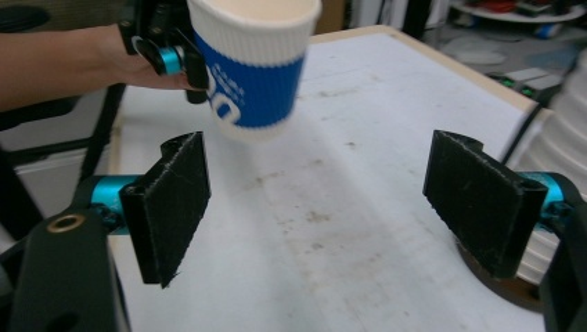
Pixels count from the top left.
<question>Point (128, 21): how much farther than point (216, 28), in centimetres?</question>
<answer>5.2 centimeters.</answer>
<question>Compute the depth of point (128, 199) in camera coordinates. Answer in centimetres.</question>
<answer>6.8 centimeters.</answer>
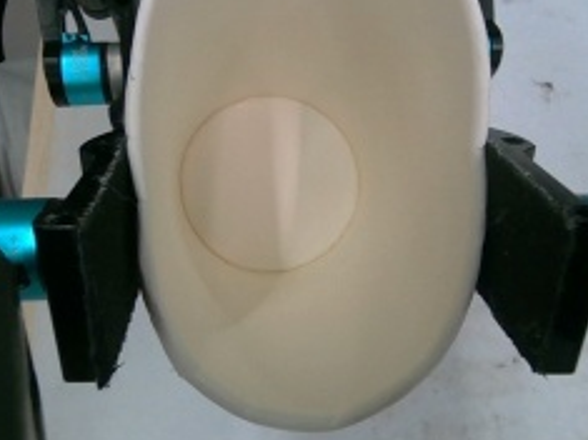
<question>Point (529, 73): how much farther than point (151, 26), in centimetres?</question>
<answer>20.6 centimeters.</answer>
<question>Compute the depth of point (399, 36) in camera coordinates. Answer in centimetres.</question>
<answer>10.7 centimeters.</answer>
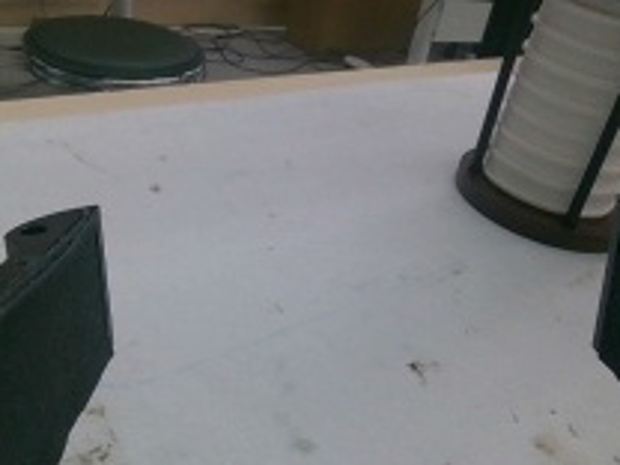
<question>Point (380, 10): how much farther than point (439, 442), in centimetres?</question>
<answer>242.6 centimeters.</answer>
<question>Compute the depth of point (260, 320) in camera coordinates. Answer in centimetres.</question>
<answer>24.8 centimeters.</answer>
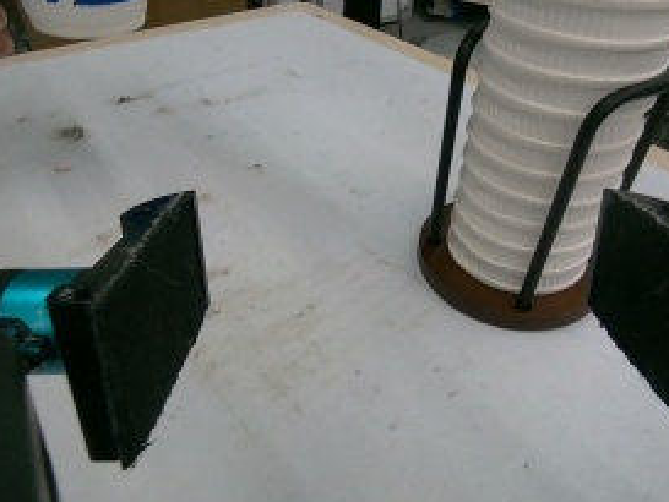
<question>Point (371, 395): how much farther than point (86, 361), in centimetres?</question>
<answer>16.7 centimeters.</answer>
<question>Compute the depth of point (35, 143) in camera coordinates. Answer in centimetres.</question>
<answer>41.0 centimeters.</answer>
